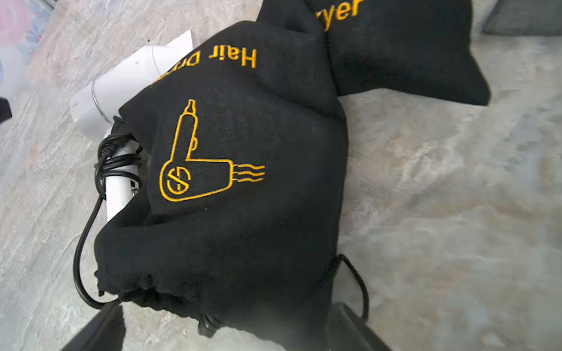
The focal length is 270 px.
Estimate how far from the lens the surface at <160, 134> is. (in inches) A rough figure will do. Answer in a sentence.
The distance between the lens and the surface at <160, 134> is 8 inches.
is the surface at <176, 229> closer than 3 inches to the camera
no
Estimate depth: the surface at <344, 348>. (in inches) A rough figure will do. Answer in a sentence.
From the lens, the surface at <344, 348> is about 4 inches away.
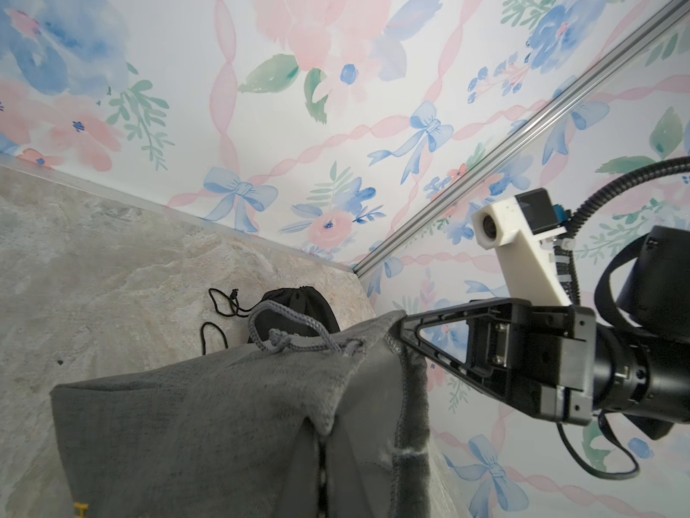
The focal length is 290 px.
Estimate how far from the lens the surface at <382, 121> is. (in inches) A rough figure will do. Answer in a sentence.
The distance between the lens and the surface at <382, 121> is 22 inches.
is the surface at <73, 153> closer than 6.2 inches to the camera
no
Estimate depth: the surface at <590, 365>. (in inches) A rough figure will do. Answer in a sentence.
From the lens, the surface at <590, 365> is about 7 inches away.
